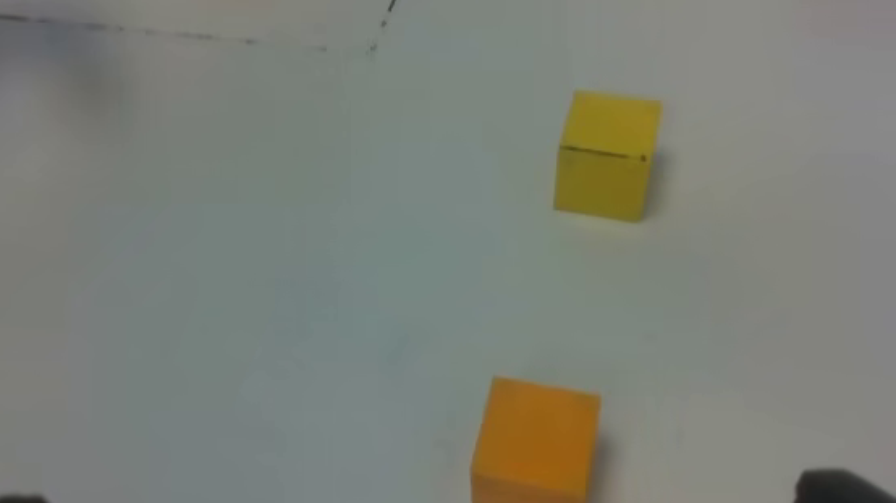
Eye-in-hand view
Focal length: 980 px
Query: What gripper opening do I need for the yellow block at 610,135?
Result: 39 millimeters.
Query: How far does the orange block at 534,447 lie from the point of view of this shot?
Result: 350 millimeters.
